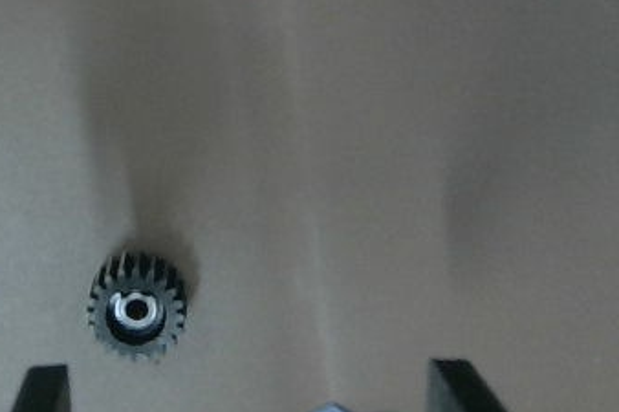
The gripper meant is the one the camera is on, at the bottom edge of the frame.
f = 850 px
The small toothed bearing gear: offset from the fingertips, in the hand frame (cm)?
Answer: 2.2 cm to the left, 0.8 cm up and 2.9 cm forward, gripper frame.
